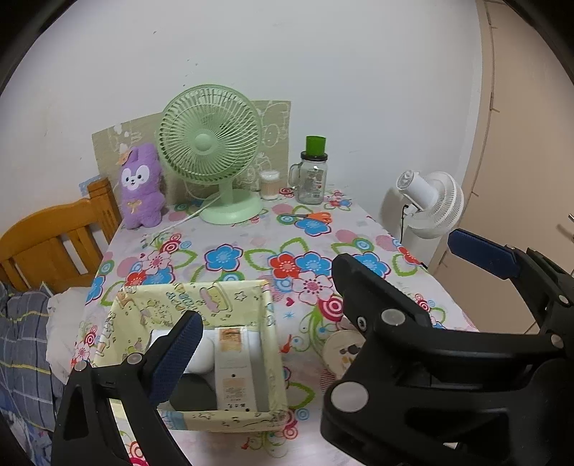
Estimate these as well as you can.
The surface at x=296, y=322 lies at a distance from the yellow cartoon-print box @ x=190, y=297 of about 0.16 m.
Seen from the camera, the yellow cartoon-print box @ x=190, y=297 lies at a depth of 0.24 m.
The surface at x=304, y=421 lies at roughly 0.20 m from the camera.
From the viewpoint of this photo, the surface at x=296, y=322 is 0.31 m away.
The surface at x=144, y=330 lies at a distance from the surface at x=304, y=421 of about 0.24 m.
From where the picture was taken, the surface at x=293, y=421 is about 0.20 m away.
The surface at x=145, y=302 and the surface at x=293, y=421 sit about 0.23 m from each other.
